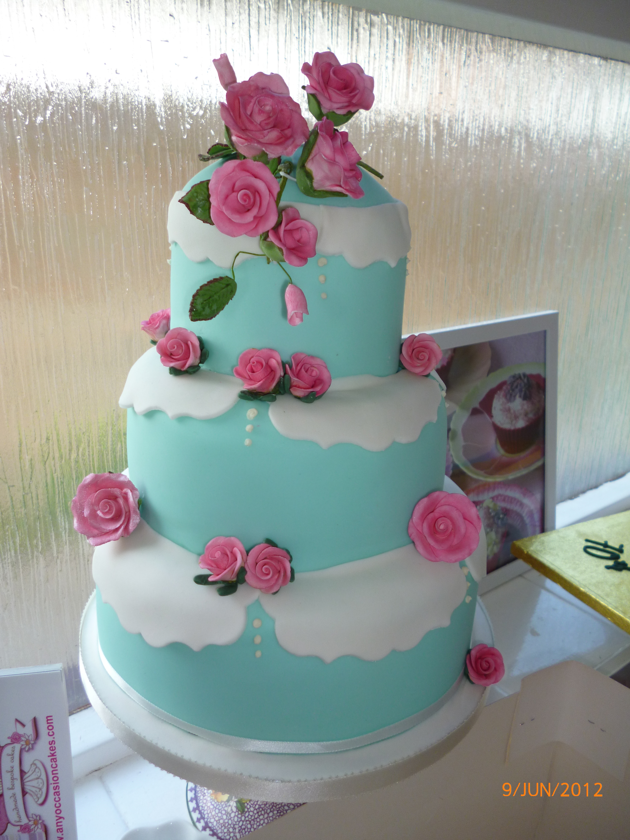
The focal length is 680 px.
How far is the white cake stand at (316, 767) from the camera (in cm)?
52.4
